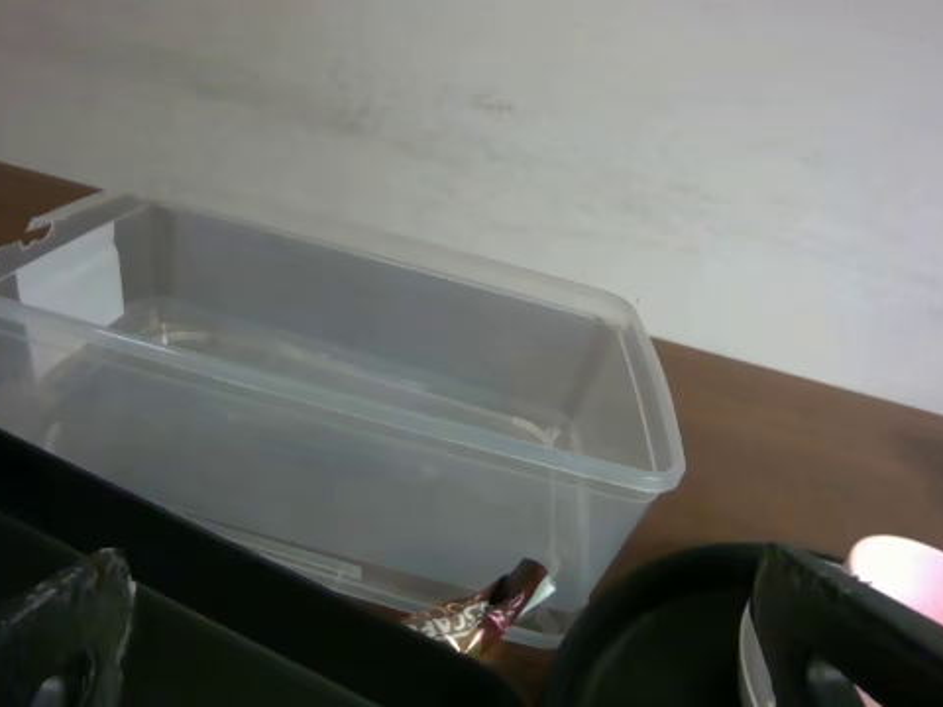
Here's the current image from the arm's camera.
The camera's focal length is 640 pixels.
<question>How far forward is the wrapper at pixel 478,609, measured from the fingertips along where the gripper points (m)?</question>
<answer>0.118 meters</answer>
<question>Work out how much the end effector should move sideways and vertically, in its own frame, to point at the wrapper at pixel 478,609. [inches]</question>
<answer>0.5 inches to the right and 5.4 inches down</answer>
